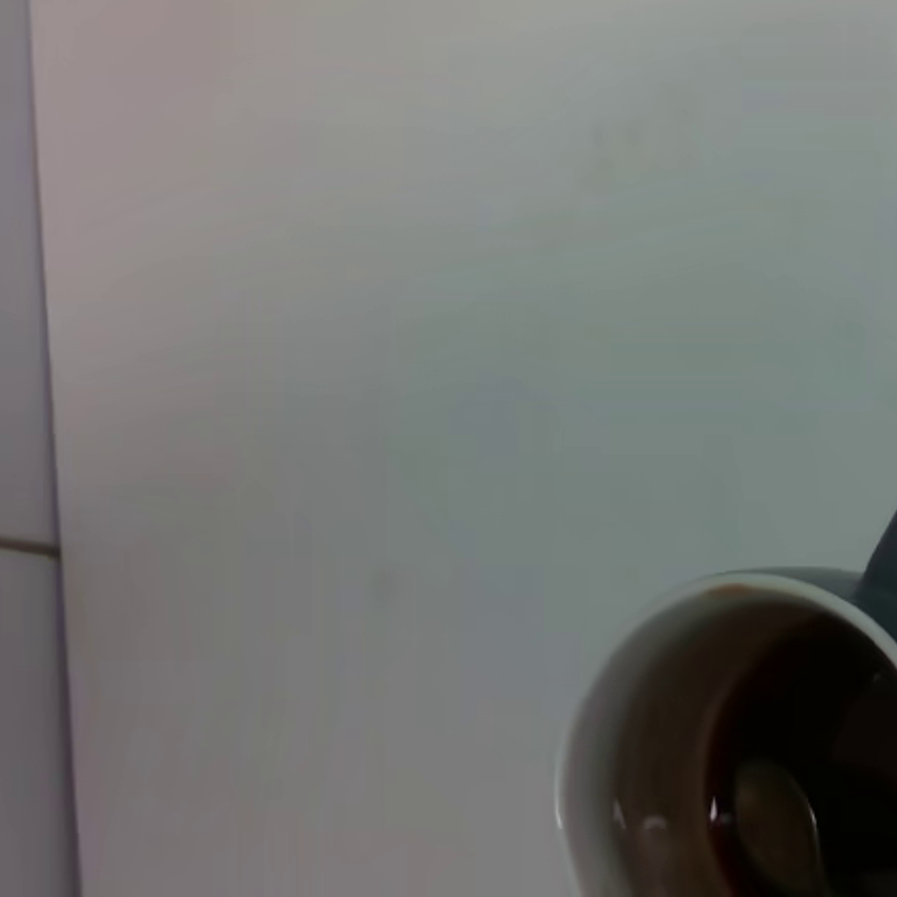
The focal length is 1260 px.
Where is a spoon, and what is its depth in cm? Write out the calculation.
Pixel: (771, 809)
Opposite edges: (739, 839), (815, 822)
Apparent span = sqrt((815 - 739)**2 + (839 - 822)**2) = 78 px
Real span ~ 1.8 cm
Distance = focal length * real span / apparent span = 1260 * 1.8 / 78 = 29.1 cm
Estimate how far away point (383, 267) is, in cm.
40.9
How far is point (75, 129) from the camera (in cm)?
50.7
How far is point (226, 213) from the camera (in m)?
0.452
